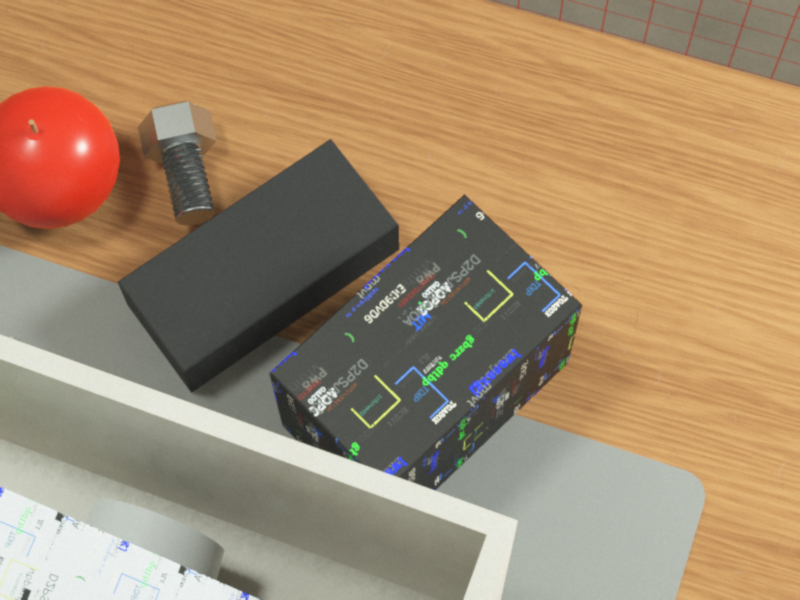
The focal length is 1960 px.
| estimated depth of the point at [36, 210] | 36 inches |
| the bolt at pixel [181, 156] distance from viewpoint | 37 inches |
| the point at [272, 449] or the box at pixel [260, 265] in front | The point at [272, 449] |
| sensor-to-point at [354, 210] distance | 36 inches |
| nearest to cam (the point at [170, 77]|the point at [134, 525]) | The point at [134, 525] |
